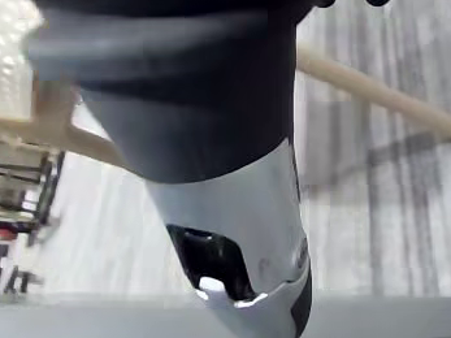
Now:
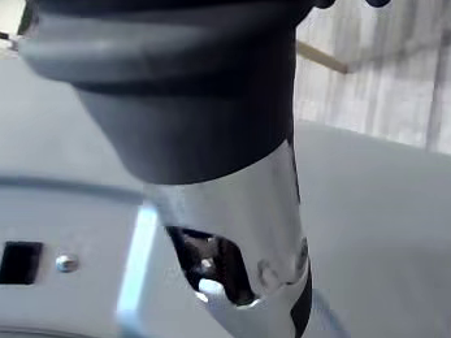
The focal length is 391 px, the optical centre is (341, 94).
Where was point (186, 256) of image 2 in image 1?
on the gripper
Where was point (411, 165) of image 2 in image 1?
[346, 319]
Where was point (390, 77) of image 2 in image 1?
[327, 204]
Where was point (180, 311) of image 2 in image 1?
out of view
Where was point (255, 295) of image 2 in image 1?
on the gripper
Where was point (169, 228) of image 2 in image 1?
on the gripper
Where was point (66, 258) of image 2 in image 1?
out of view
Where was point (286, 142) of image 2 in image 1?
on the gripper
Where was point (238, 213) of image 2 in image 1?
on the gripper
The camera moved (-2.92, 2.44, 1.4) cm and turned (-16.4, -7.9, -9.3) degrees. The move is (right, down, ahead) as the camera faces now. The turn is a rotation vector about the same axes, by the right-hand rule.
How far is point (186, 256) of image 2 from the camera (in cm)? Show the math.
Same point in image 1: it moves with the camera, so can't triangulate
Depth by eye ~ 7.3 cm
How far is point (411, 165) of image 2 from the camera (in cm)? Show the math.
Same point in image 1: (346, 319)
Lens distortion: small
Without the rotation = (346, 319) rotated by (16.4, 7.9, 9.3) degrees = (373, 191)
Shift in x = 373 - 411 = -38 px
Pixels from centre = 373 - 341 = 32 px
Depth = (focal length * move right - pixels from centre * move ahead) / shift = (391 * (-2.92) - 32 * 1.4) / (-38) = (-1141.72 - 44.8) / (-38) = -1186.52 / (-38) = 31.2 cm
